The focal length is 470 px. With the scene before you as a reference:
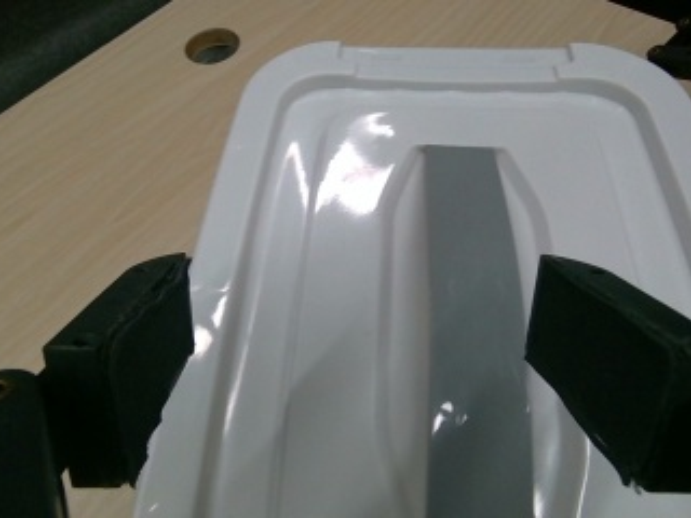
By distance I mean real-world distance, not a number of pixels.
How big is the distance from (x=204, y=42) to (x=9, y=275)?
0.847 feet

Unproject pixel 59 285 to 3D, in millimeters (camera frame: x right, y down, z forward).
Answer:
(-187, 18, 293)

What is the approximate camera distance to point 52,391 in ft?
0.214

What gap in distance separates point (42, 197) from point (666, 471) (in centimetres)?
38.2

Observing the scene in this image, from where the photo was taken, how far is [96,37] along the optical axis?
4.675 ft

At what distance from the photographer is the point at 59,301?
28.8cm

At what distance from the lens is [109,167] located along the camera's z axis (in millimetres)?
343

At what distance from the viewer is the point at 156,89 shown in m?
0.384

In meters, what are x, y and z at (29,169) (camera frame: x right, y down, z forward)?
(-0.244, -0.069, 0.344)

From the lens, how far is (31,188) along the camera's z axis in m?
0.335

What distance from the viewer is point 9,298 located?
0.948 ft

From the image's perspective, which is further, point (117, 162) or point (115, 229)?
point (117, 162)

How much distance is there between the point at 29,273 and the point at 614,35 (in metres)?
0.490

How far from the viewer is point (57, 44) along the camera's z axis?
4.643 ft

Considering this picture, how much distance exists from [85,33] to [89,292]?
1.526m

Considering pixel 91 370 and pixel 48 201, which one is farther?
pixel 48 201

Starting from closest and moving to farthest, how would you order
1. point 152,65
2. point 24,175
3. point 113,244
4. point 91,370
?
point 91,370 < point 113,244 < point 24,175 < point 152,65
